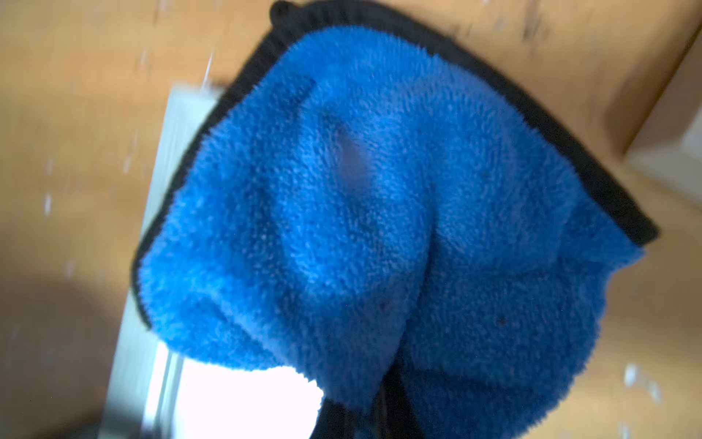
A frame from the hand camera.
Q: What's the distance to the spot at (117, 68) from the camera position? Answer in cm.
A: 14.1cm.
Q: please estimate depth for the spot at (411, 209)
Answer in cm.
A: 8.5cm.
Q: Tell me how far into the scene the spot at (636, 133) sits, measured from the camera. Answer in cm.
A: 11.0cm.
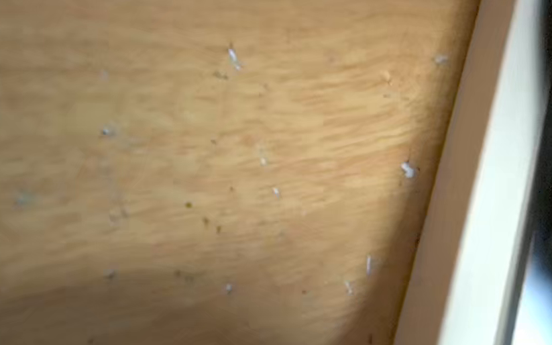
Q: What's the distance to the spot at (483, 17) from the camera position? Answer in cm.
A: 11.3cm.
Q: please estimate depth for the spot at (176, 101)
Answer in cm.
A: 10.3cm.
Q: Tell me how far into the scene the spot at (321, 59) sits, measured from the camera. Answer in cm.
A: 11.1cm.
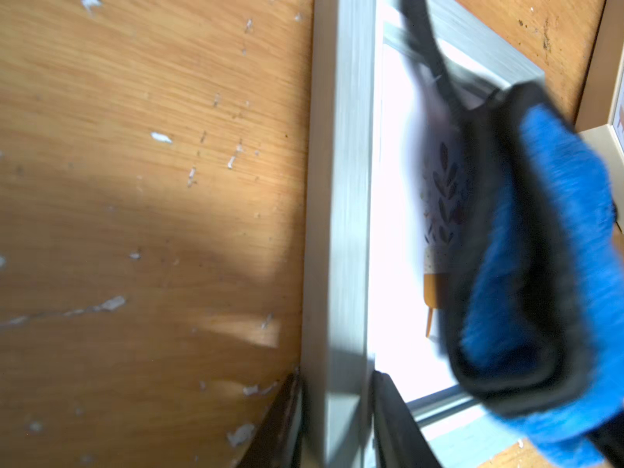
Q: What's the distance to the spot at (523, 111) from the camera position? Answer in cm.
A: 9.7cm.
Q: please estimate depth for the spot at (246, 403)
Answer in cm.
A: 9.0cm.
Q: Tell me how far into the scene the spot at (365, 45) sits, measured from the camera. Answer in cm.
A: 9.1cm.
